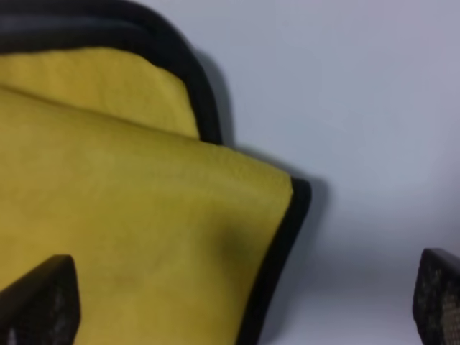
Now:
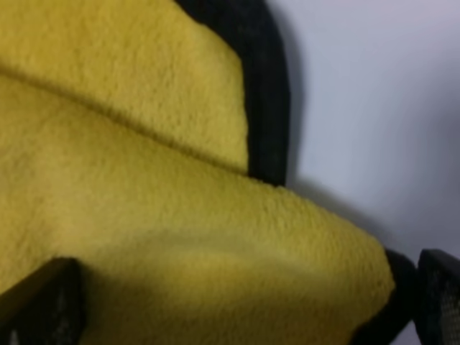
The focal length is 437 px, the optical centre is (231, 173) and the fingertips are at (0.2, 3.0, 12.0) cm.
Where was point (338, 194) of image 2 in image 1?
[269, 152]
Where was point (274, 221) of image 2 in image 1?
[217, 160]
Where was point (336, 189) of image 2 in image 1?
[266, 149]
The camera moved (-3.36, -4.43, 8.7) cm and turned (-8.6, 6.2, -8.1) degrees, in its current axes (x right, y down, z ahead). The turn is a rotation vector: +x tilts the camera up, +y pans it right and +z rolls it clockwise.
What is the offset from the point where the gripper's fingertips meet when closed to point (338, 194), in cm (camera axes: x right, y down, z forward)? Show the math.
Same point in image 1: (269, 152)
Lens distortion: small
With the camera's turn undone = (269, 152) rotated by (8.6, -6.2, 8.1) degrees = (229, 88)
Shift in x = 229 - 338 = -109 px
Pixels from centre = 229 - 231 = -2 px
Depth = (focal length * move right - pixels from centre * move ahead) / shift = (437 * (-3.36) - (-2) * 8.7) / (-109) = (-1468.32 - (-17.4)) / (-109) = -1450.92 / (-109) = 13.3 cm
Right of the camera = (x - centre x) * depth / focal length = (338 - 231) * 13.3 / 437 = 3.3 cm
Down from the camera = (y - centre y) * depth / focal length = (194 - 173) * 13.3 / 437 = 0.6 cm
From the fingertips = (right, down, depth) - fingertips = (3.3, 0.6, 13.3) - (0.2, 3.0, 12.0) = (3.1, -2.4, 1.3) cm
Would the fingertips close on that exact spot? no
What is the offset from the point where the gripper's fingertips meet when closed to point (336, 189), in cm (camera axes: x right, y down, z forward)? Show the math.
Same point in image 1: (266, 149)
Lens distortion: small
With the camera's turn undone = (266, 149) rotated by (8.6, -6.2, 8.1) degrees = (227, 84)
Shift in x = 227 - 336 = -109 px
Pixels from centre = 227 - 231 = -4 px
Depth = (focal length * move right - pixels from centre * move ahead) / shift = (437 * (-3.36) - (-4) * 8.7) / (-109) = (-1468.32 - (-34.8)) / (-109) = -1433.52 / (-109) = 13.2 cm
Right of the camera = (x - centre x) * depth / focal length = (336 - 231) * 13.2 / 437 = 3.2 cm
Down from the camera = (y - centre y) * depth / focal length = (189 - 173) * 13.2 / 437 = 0.5 cm
From the fingertips = (right, down, depth) - fingertips = (3.2, 0.5, 13.2) - (0.2, 3.0, 12.0) = (3.0, -2.5, 1.2) cm
Would the fingertips close on that exact spot? no
